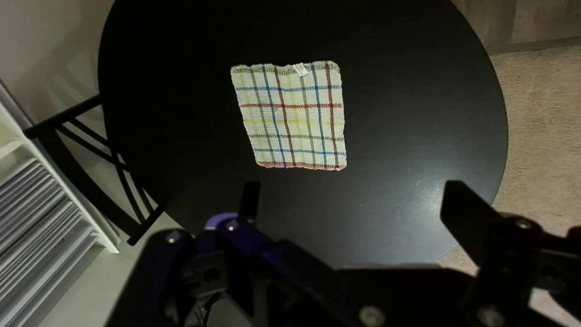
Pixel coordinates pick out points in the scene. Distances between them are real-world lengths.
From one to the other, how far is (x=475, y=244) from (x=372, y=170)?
0.712m

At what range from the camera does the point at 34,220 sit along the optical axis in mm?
914

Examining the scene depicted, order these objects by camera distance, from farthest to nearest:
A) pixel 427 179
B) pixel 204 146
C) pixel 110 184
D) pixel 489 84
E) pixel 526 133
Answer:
pixel 526 133 > pixel 110 184 > pixel 204 146 > pixel 427 179 > pixel 489 84

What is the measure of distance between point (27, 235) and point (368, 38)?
1000 millimetres

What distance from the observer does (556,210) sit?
1679 mm

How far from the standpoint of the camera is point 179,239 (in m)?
0.109

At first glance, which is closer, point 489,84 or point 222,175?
point 489,84

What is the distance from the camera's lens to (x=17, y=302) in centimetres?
88.8

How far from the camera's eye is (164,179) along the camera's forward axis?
105.8cm

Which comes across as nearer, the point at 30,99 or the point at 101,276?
the point at 30,99

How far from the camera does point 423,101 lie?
0.692m

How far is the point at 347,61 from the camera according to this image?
68.1 cm

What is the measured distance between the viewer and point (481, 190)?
78.7cm

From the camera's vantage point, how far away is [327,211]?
96.4cm

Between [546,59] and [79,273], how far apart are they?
1.825m

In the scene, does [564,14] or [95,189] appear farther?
[564,14]

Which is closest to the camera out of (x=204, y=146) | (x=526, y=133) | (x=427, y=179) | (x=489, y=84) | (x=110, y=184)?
(x=489, y=84)

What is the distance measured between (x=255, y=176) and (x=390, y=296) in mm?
871

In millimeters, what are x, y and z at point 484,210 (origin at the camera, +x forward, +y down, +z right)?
(129, 18, 74)

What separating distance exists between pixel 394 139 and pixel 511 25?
89.1cm

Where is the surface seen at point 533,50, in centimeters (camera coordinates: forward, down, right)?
(128.0, -43.9, 92.1)

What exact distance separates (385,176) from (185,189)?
619mm

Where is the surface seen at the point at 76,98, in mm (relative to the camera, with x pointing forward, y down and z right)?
(1065, -212, -691)
